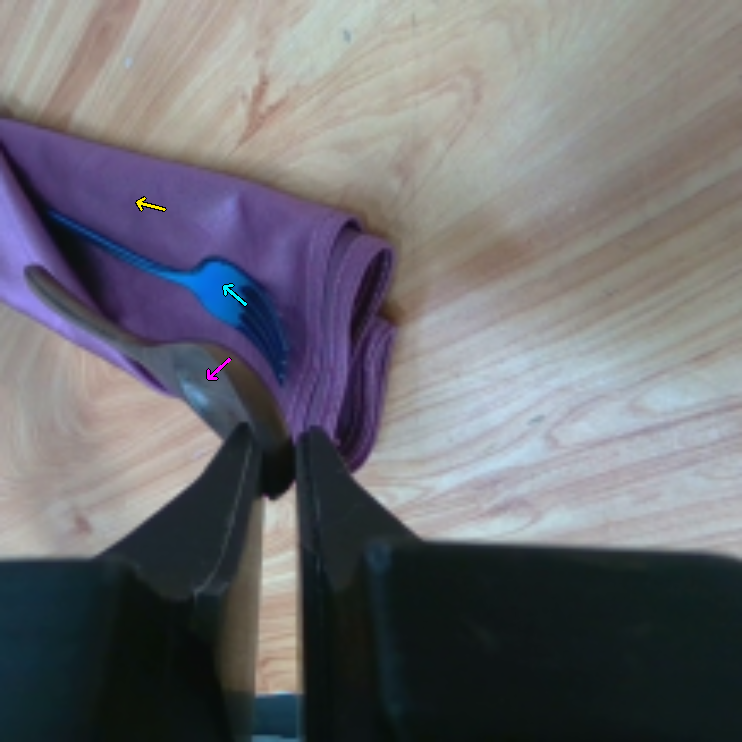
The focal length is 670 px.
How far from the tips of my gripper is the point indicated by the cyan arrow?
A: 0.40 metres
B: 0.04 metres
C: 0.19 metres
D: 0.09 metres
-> D
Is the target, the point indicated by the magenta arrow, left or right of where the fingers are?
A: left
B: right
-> A
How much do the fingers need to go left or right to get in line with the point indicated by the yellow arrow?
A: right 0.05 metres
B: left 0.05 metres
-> B
